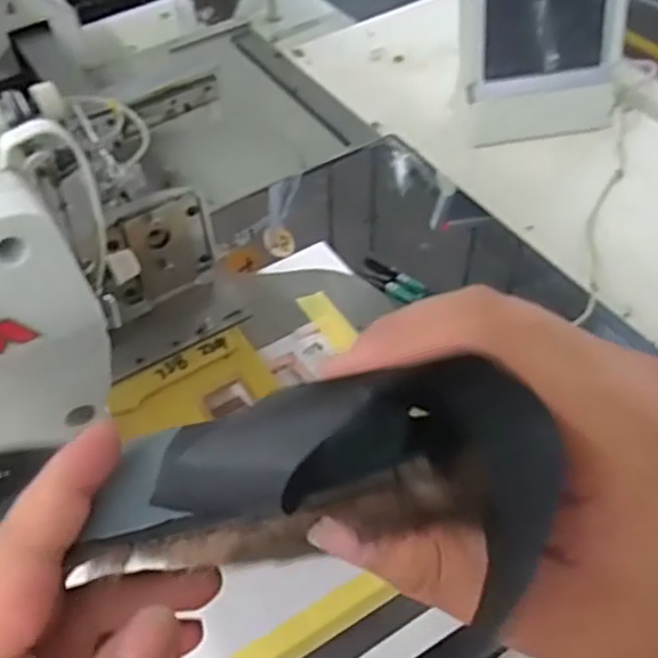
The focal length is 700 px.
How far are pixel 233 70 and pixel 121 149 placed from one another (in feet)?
0.643

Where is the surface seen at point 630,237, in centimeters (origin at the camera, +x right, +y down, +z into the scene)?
(28.2, -8.5, 67.2)

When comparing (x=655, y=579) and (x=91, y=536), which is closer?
(x=655, y=579)

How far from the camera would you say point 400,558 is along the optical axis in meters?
0.180

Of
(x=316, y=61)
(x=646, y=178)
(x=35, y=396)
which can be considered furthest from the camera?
(x=316, y=61)

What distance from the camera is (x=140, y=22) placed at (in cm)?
116.9

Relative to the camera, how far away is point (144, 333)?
1.822ft

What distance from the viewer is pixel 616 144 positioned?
755 mm

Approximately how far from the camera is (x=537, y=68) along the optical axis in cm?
73.4

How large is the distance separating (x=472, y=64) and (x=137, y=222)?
408 mm

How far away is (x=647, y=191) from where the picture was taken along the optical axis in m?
0.706

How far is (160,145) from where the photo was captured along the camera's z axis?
73.8cm

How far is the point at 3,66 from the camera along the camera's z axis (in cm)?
80.1

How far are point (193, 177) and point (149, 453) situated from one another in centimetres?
54.9

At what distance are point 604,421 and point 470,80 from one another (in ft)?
2.104

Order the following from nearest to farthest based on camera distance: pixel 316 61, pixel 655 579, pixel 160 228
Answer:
pixel 655 579 → pixel 160 228 → pixel 316 61

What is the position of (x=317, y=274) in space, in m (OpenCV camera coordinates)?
(-0.011, -0.048, 0.623)

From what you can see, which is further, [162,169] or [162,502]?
[162,169]

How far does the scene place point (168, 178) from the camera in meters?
0.713

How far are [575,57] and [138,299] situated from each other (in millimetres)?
513

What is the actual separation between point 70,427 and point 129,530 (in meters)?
0.236

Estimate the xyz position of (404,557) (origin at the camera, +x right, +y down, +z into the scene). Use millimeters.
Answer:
(19, 59, 180)
